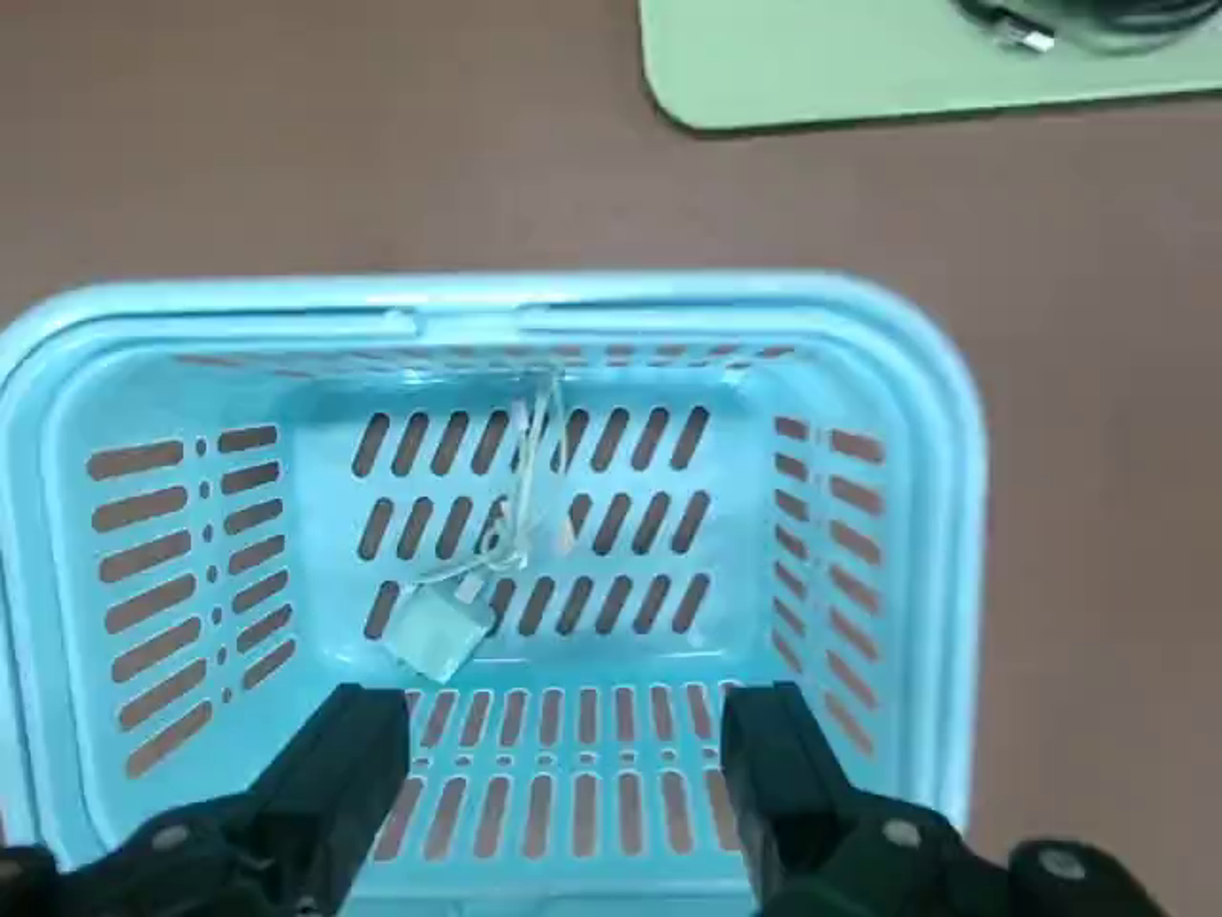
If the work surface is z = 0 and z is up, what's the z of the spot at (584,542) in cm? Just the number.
0
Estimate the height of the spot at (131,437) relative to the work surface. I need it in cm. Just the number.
13
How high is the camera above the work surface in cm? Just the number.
41
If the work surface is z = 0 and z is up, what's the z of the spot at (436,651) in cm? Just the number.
3
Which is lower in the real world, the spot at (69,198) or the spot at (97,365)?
spot at (69,198)
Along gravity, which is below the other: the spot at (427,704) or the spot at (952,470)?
spot at (427,704)
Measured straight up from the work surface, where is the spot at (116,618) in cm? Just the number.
14
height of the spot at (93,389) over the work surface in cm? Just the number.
16
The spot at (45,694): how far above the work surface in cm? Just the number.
17
